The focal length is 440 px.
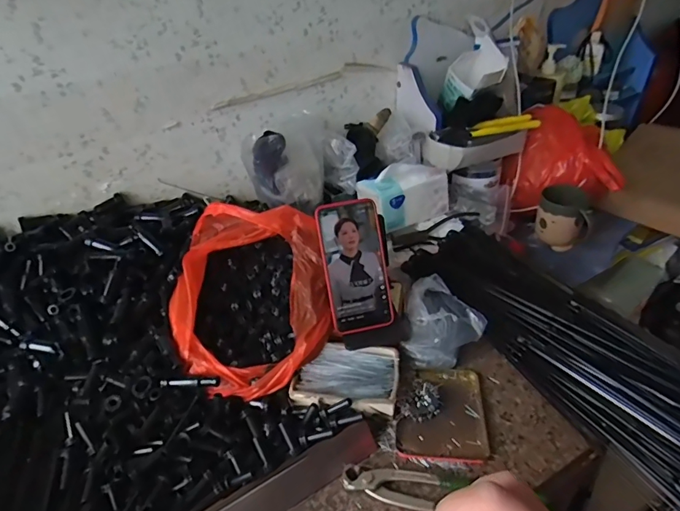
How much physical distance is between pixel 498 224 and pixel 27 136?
0.786 meters

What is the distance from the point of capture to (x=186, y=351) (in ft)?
1.764

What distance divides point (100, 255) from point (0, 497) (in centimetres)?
31.6

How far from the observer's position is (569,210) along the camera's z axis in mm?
794

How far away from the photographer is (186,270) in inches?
22.93

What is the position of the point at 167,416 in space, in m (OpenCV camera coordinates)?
(-0.198, 0.184, 0.504)

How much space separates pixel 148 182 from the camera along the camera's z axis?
0.761m

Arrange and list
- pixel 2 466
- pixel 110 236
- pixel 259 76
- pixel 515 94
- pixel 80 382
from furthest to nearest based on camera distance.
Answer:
pixel 515 94 → pixel 259 76 → pixel 110 236 → pixel 80 382 → pixel 2 466

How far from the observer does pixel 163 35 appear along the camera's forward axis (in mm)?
661

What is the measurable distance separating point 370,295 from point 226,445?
0.794ft

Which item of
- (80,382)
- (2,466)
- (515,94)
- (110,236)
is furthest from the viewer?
(515,94)

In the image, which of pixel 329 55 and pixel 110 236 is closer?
pixel 110 236

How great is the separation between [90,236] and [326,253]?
37.6 cm

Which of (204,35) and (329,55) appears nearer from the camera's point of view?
(204,35)

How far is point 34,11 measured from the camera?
577mm

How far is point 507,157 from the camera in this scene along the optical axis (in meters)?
0.864

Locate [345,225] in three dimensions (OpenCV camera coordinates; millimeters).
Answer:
(7, -38, 549)

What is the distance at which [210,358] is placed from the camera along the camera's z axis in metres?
0.532

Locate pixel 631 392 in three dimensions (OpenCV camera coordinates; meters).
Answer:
(0.315, 0.148, 0.474)

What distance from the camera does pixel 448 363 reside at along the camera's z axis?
56.7cm

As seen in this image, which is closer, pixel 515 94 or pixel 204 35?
pixel 204 35

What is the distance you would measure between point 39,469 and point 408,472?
1.245 ft

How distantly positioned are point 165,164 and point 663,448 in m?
0.787
